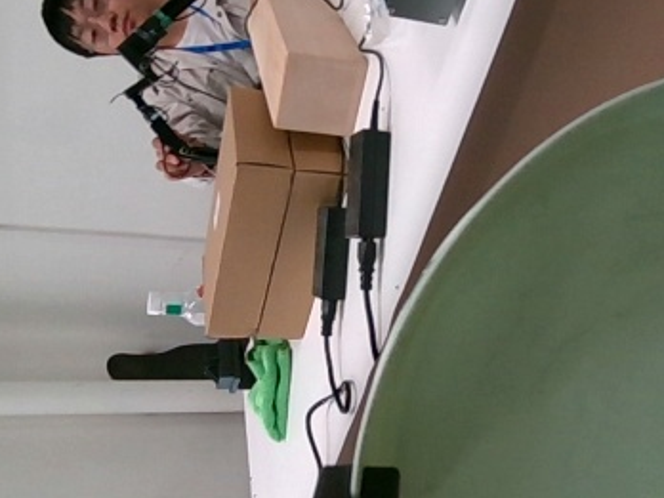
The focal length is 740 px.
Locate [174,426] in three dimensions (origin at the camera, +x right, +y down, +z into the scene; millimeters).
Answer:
(-568, 647, 2782)

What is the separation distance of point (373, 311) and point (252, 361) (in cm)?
45.2

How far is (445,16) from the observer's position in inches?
22.57

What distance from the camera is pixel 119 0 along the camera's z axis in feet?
5.499

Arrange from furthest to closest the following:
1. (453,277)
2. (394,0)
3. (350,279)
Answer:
(350,279) → (394,0) → (453,277)

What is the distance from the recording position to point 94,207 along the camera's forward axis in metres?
2.397

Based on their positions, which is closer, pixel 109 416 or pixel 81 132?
pixel 81 132

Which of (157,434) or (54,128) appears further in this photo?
(157,434)

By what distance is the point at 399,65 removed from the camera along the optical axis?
27.83 inches

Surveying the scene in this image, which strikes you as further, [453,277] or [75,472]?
[75,472]

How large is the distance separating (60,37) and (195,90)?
1.051 feet

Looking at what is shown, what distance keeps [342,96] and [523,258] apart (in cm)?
69.6

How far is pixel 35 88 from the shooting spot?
6.938 feet

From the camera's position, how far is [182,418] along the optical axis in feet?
9.245

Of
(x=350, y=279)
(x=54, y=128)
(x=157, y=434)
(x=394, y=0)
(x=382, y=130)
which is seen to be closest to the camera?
(x=394, y=0)

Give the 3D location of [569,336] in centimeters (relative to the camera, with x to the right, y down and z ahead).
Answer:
(5.5, 2.0, 16.6)

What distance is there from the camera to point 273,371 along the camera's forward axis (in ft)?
3.611

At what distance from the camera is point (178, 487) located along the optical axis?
2.607 m

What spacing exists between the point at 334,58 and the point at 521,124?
15.35 inches

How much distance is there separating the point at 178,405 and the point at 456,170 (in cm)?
246.0

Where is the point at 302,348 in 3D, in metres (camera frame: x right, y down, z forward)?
(-0.039, 0.137, 1.039)

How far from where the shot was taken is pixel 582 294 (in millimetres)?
163

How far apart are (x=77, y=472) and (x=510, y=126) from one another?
246.3cm
